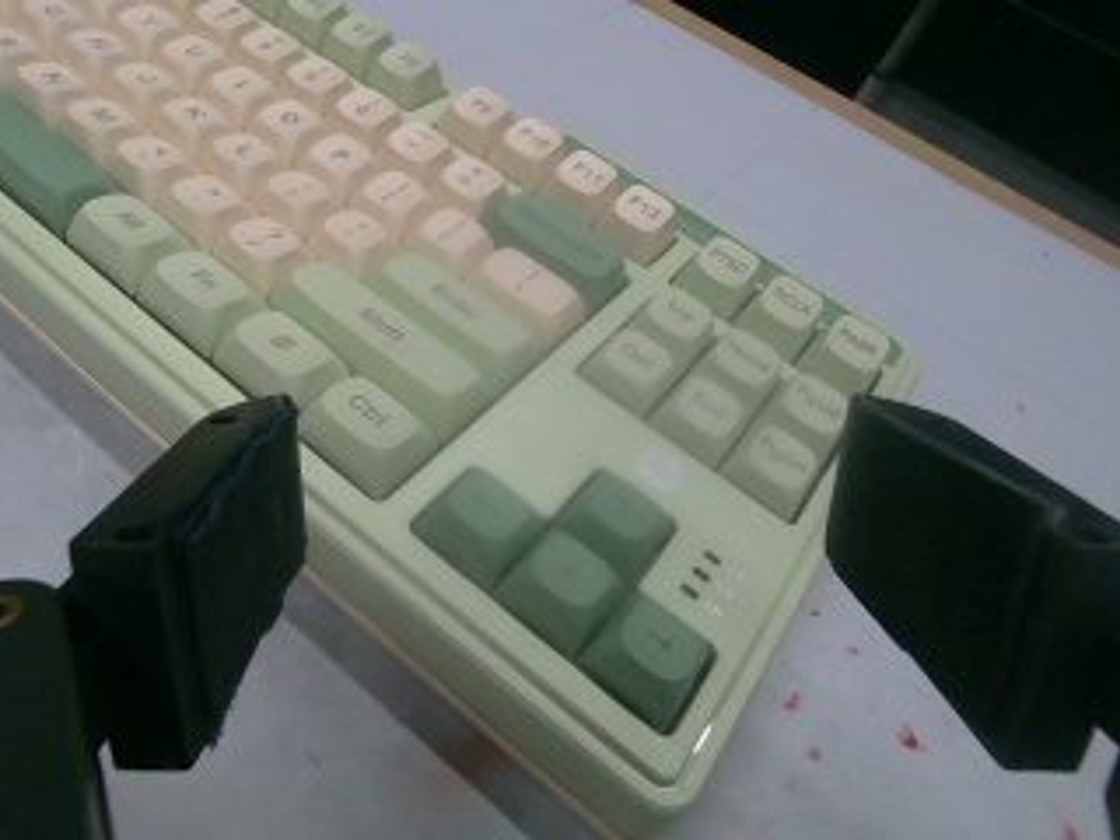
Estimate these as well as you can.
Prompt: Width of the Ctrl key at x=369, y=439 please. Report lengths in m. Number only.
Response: 0.023

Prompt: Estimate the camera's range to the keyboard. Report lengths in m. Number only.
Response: 0.179

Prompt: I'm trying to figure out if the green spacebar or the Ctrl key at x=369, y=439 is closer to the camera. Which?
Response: Ctrl key

